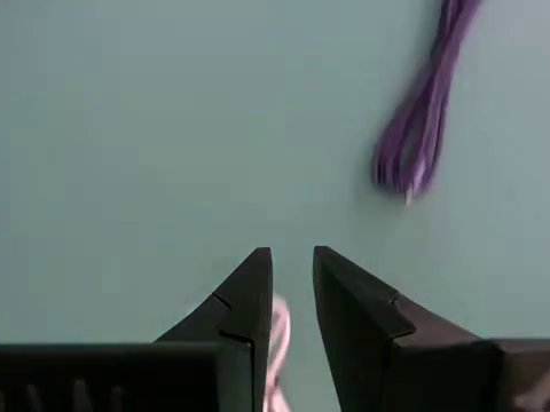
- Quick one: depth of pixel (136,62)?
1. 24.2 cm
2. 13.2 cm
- 1
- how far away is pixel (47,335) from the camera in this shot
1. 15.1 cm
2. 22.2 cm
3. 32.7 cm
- 2
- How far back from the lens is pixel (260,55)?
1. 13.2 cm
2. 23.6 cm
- 2
